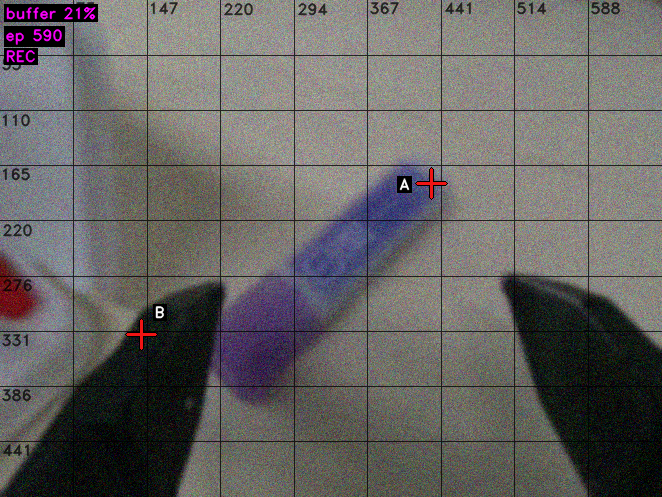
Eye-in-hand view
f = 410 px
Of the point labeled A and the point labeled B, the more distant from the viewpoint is the point labeled A.
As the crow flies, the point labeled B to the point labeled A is 131 millimeters.
